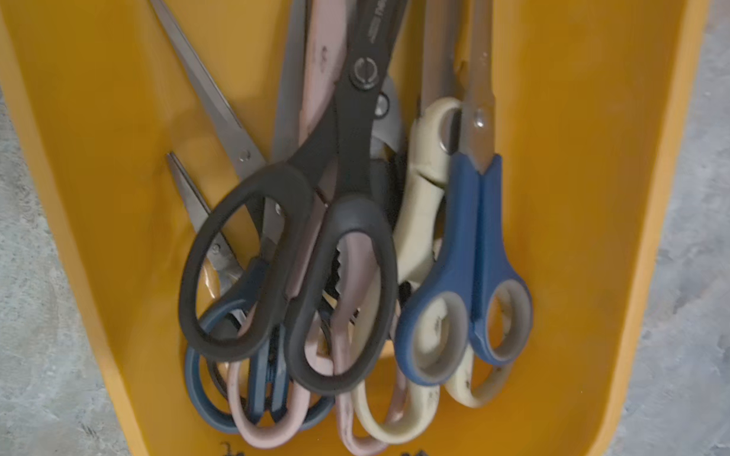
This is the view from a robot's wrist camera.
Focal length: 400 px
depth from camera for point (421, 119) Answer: 6 in
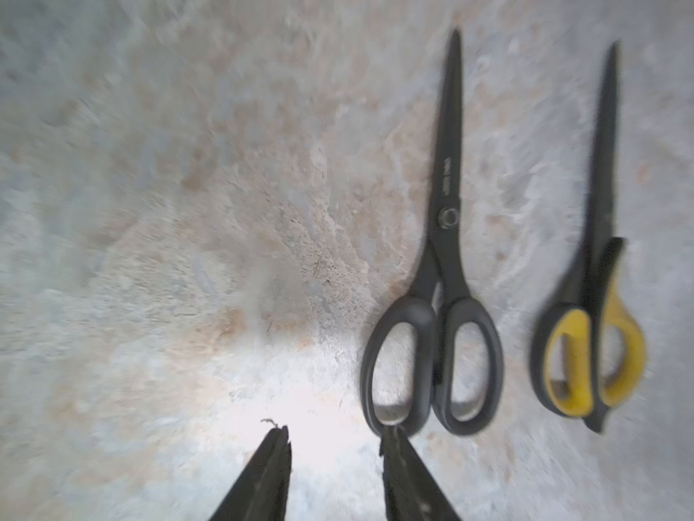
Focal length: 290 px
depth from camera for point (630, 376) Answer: 6 in
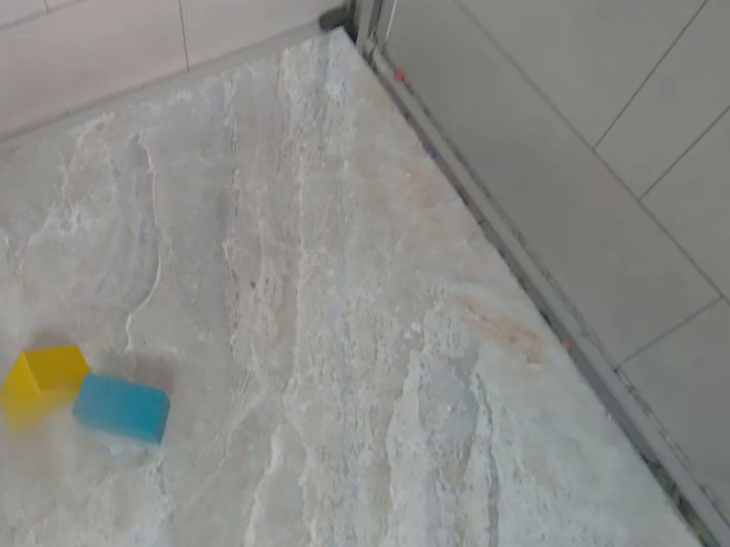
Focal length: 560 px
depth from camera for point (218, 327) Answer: 14 in
